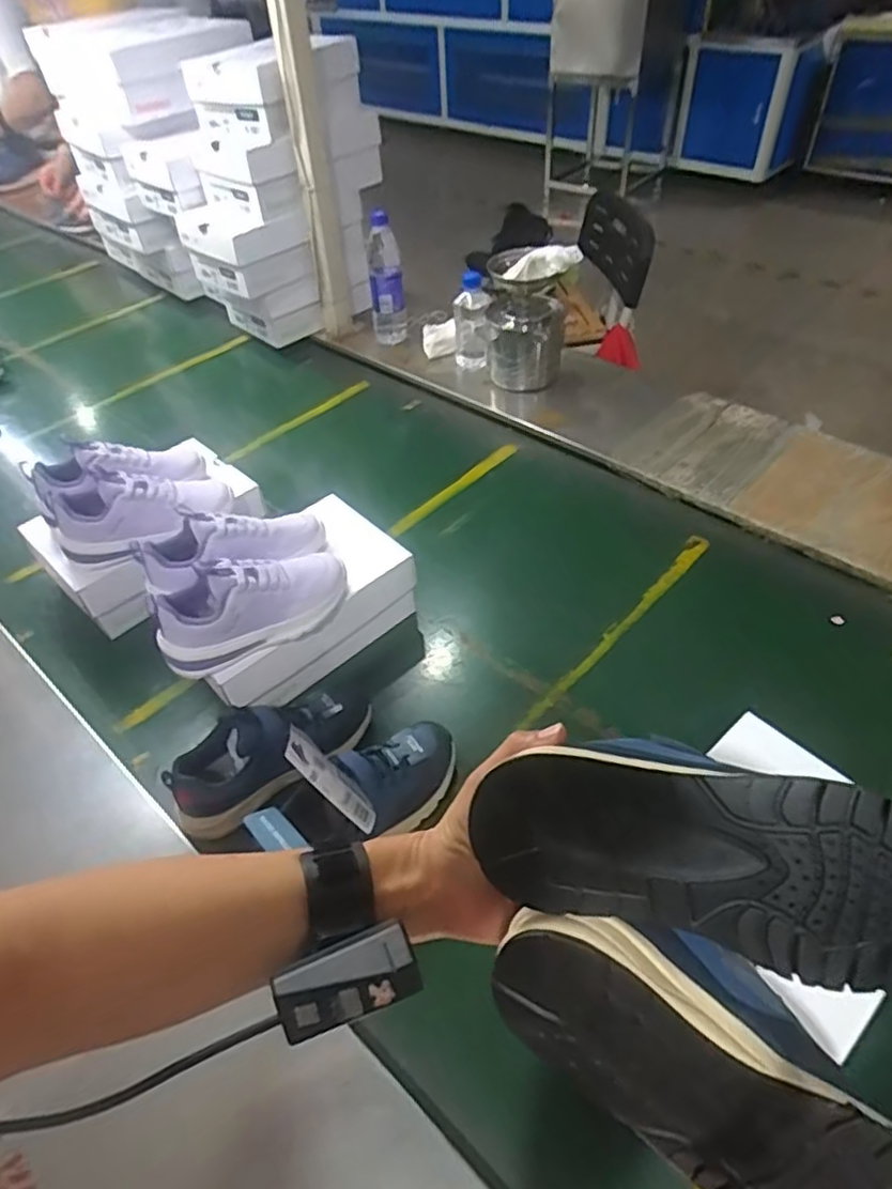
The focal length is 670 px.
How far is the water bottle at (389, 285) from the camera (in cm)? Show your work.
Edges: (380, 208), (392, 346)
Physical size parallel to the image plane ~ 25.3 cm
Apparent size = sqrt((392 - 380)**2 + (346 - 208)**2) = 139 px
Distance = focal length * physical size / apparent size = 670 * 25.3 / 139 = 121.9 cm
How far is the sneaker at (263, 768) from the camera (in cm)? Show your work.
Edges: (178, 824), (361, 697)
Physical size parallel to the image plane ~ 23.1 cm
Apparent size = sqrt((361 - 178)**2 + (824 - 697)**2) = 223 px
Distance = focal length * physical size / apparent size = 670 * 23.1 / 223 = 69.4 cm
